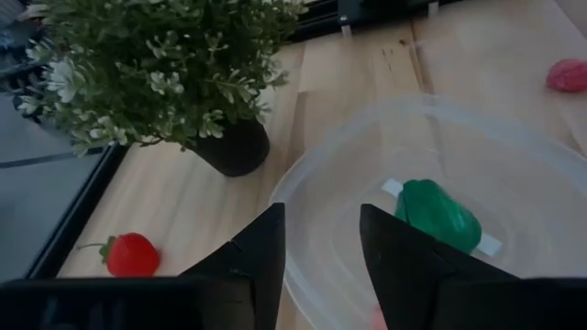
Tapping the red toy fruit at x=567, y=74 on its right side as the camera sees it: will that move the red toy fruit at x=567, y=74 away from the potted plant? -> no
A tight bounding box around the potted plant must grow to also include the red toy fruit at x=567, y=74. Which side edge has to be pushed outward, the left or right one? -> right
